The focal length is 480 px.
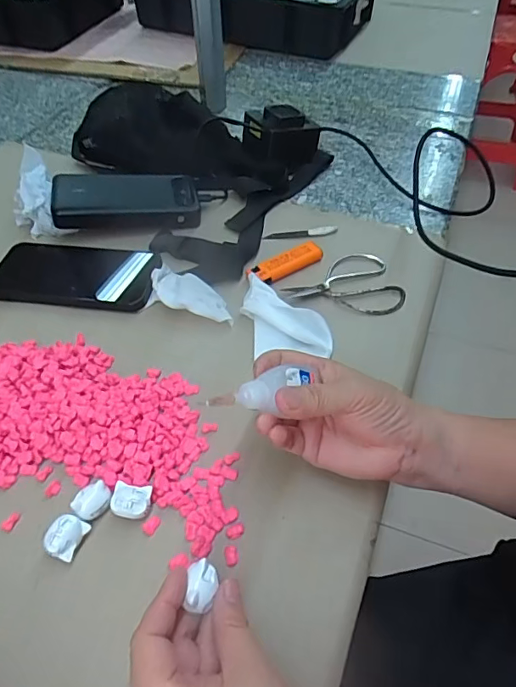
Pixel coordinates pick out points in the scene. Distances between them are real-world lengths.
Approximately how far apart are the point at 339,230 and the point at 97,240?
269 millimetres

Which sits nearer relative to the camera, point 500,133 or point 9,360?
point 9,360

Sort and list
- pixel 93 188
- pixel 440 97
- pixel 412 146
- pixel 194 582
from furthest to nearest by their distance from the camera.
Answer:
pixel 440 97
pixel 412 146
pixel 93 188
pixel 194 582

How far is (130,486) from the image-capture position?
328 millimetres

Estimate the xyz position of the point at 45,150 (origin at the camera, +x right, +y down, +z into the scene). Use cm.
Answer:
(-30.3, -27.5, 68.8)

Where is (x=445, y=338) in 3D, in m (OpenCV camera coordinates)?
(0.546, -0.014, 1.404)

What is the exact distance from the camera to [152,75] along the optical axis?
0.868 m

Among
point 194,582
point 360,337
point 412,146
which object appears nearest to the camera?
point 194,582

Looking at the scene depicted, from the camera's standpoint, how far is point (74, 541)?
0.309 metres

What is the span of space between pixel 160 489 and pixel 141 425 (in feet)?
0.172

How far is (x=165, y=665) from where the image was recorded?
8.85 inches

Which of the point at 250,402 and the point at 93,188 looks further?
the point at 93,188

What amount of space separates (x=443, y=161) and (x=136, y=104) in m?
0.409

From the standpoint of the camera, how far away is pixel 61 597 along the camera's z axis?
29.6 centimetres

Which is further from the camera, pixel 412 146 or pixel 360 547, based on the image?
pixel 412 146

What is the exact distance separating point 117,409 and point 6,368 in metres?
0.099

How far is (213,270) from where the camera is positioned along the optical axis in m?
0.504

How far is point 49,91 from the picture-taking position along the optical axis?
0.831m

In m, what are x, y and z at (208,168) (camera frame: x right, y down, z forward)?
(-0.062, -0.217, 0.600)

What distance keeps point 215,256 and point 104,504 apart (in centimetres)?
26.9

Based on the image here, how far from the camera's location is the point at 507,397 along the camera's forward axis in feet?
4.551

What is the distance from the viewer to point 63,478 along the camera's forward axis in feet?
1.147

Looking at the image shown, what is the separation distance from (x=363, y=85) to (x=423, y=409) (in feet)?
2.262
